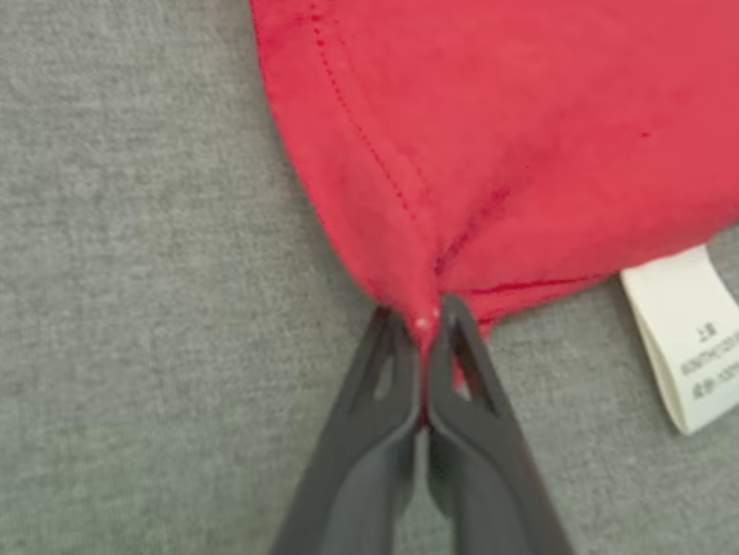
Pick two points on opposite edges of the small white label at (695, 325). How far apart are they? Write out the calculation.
Physical size ≈ 3.2 cm
Edge pixels: (671, 256), (725, 411)
Size in the image = √((725 − 671)² + (411 − 256)²) = 164 px
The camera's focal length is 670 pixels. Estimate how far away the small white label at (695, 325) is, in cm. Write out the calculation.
Depth = focal length × physical size ÷ size in the image = 670 × 3.2 ÷ 164 = 13.1 cm
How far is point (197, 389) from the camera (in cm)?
10.1
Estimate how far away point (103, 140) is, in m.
0.112
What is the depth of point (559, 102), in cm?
14.0
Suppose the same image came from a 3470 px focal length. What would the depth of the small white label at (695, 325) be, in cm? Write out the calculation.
Depth = focal length × physical size ÷ size in the image = 3470 × 3.2 ÷ 164 = 67.7 cm
